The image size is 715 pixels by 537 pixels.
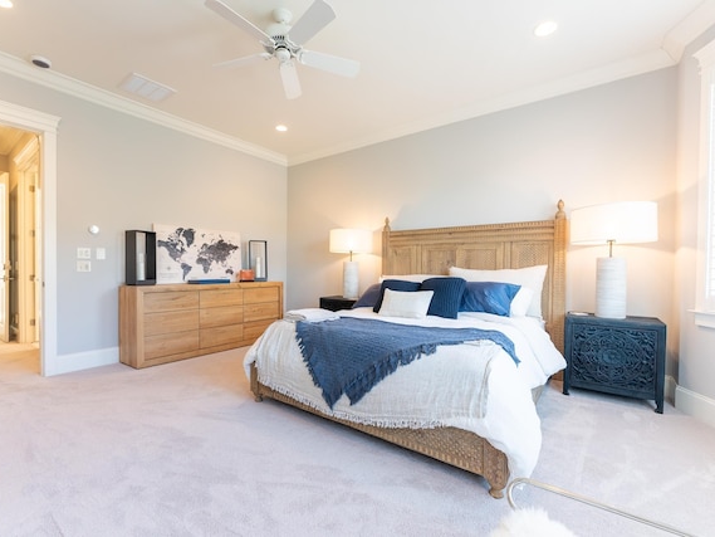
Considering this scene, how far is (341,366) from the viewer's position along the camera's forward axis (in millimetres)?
2067

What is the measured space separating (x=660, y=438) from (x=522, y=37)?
2.90 metres

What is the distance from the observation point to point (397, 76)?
3116 mm

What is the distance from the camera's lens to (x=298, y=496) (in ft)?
5.06

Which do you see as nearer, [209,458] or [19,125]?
[209,458]

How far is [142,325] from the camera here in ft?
11.2

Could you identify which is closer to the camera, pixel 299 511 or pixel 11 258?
pixel 299 511

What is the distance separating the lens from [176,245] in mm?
4022

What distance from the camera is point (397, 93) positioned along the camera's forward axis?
3.44 meters

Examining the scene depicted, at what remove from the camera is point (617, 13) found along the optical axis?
235cm

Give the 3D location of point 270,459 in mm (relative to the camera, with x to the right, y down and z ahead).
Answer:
(-472, 1039, 1830)

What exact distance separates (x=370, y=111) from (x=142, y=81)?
7.44ft

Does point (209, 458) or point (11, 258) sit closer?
point (209, 458)

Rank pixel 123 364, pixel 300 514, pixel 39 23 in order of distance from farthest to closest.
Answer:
pixel 123 364 → pixel 39 23 → pixel 300 514

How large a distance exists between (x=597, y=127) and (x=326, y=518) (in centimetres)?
366

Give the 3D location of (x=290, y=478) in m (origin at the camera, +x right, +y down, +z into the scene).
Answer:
(-0.33, 1.04, 1.67)

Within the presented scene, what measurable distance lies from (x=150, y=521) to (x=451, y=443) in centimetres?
137

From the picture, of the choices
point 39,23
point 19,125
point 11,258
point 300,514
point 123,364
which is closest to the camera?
point 300,514

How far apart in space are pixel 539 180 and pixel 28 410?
4.65 meters

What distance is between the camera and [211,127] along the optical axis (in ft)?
14.0

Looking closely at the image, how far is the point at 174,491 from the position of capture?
1.56 metres

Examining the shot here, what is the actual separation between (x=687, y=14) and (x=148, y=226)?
5.09 m

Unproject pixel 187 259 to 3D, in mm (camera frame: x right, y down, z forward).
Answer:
(-2089, -109, 4124)
